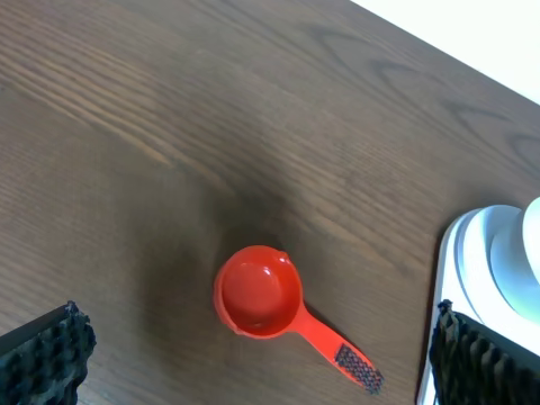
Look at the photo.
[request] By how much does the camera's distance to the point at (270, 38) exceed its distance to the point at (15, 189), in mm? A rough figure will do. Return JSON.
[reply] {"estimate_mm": 150}
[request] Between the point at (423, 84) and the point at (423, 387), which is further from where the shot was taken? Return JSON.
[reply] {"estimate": "point at (423, 84)"}
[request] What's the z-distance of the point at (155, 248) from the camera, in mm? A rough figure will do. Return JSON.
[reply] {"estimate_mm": 278}
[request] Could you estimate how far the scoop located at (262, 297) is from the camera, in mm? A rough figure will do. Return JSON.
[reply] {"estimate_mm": 282}
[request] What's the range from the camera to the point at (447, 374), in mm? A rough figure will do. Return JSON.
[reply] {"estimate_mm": 93}
